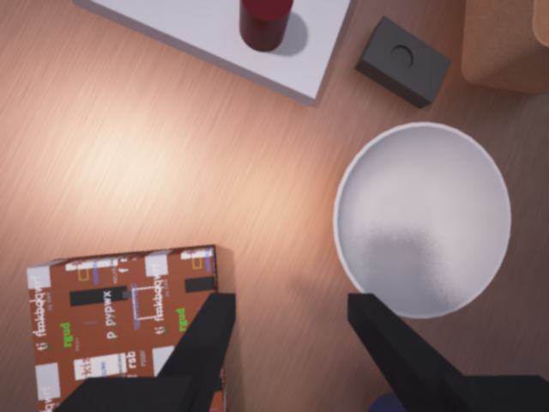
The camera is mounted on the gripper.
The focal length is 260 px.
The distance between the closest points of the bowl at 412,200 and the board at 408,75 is 0.036 m.
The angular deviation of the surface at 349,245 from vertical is 46°.
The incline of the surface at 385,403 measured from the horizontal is 80°.
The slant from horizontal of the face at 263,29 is 90°.
